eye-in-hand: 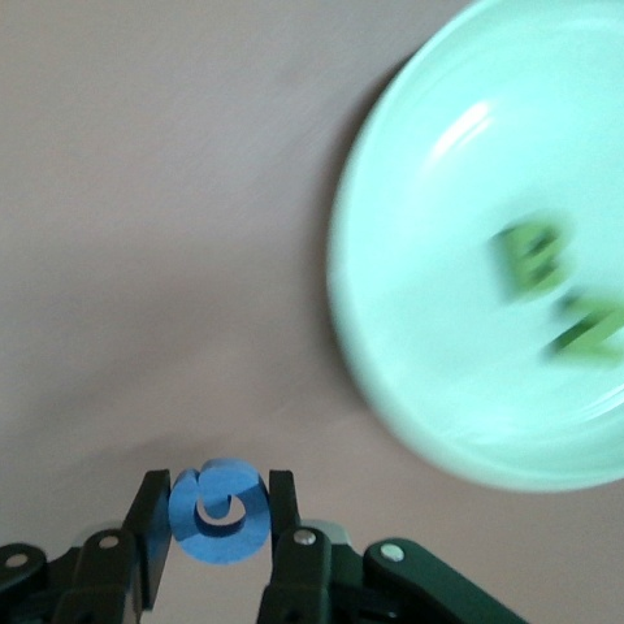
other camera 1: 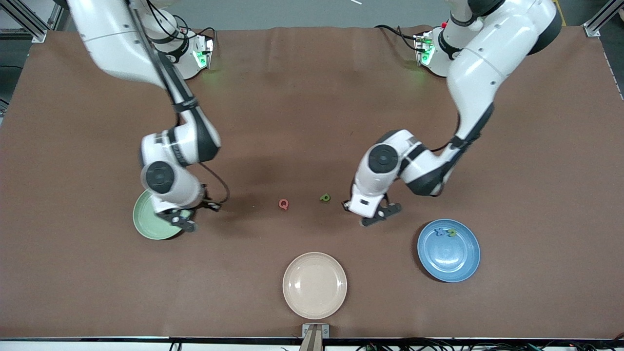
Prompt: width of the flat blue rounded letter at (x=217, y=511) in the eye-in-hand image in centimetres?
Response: 2.8 cm

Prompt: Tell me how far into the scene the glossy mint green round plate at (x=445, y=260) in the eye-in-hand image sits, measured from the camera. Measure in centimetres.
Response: 20.4 cm, roughly.

